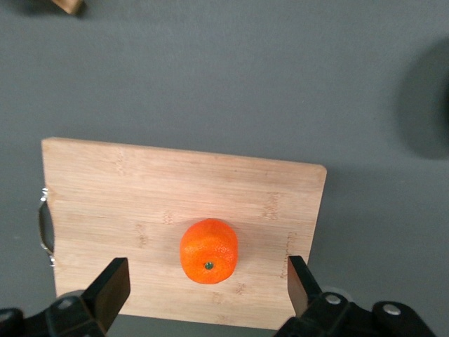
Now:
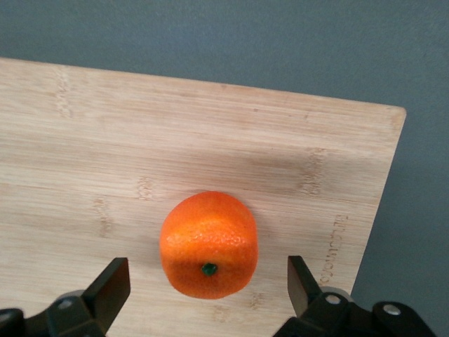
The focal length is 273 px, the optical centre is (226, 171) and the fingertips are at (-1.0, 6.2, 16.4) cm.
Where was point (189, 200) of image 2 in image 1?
[196, 225]
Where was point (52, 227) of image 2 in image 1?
[108, 241]
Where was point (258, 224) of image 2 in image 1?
[239, 238]
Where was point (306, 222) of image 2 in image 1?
[270, 237]
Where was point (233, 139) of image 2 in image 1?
[222, 187]
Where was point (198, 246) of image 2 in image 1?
[202, 253]
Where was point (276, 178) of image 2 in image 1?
[249, 210]
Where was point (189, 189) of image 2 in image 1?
[196, 217]
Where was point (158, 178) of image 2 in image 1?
[176, 211]
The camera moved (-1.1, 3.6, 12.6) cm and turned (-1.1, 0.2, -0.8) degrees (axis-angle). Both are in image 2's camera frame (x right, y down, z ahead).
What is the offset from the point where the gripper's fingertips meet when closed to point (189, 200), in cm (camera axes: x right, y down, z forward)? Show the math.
In image 1: (196, 225)
Lens distortion: small
Corrected for the turn = (196, 225) rotated by (1.1, -0.2, 0.8) degrees = (194, 219)
Parallax in y = 219 − 200 = 19 px
Pixels from centre = 219 − 171 = 48 px
Depth = (focal length × move down − pixels from centre × move ahead) ÷ parallax = (273 × 3.6 − 48 × 12.6) ÷ 19 = (982.8 − 604.8) ÷ 19 = 378 ÷ 19 = 19.9 cm
Right of the camera = (x − centre x) × depth ÷ focal length = (189 − 226) × 19.9 ÷ 273 = -2.7 cm
Down from the camera = (y − centre y) × depth ÷ focal length = (200 − 171) × 19.9 ÷ 273 = 2.1 cm
Offset = (right, down, depth) − fingertips = (-2.7, 2.1, 19.9) − (-1.0, 6.2, 16.4) = (-1.7, -4.1, 3.5) cm
If I closed now, would that point be between the fingertips? no
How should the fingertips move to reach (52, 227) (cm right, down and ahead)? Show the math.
In image 1: (108, 241)
Lens distortion: small
Corrected for the turn = (108, 241) rotated by (1.1, -0.2, 0.8) degrees = (106, 234)
Parallax in x = 106 − 52 = 54 px
Pixels from centre = 106 − 226 = -120 px
Depth = (focal length × move right − pixels from centre × move ahead) ÷ parallax = (273 × (-1.1) − (-120) × 12.6) ÷ 54 = (-300.3 − (-1512)) ÷ 54 = 1211.7 ÷ 54 = 22.4 cm
Right of the camera ≈ -14.5 cm
Down from the camera ≈ 4.6 cm
Offset = (right, down, depth) − fingertips = (-14.5, 4.6, 22.4) − (-1.0, 6.2, 16.4) = (-13.5, -1.6, 6.0) cm
If I closed now, would that point be between the fingertips? no
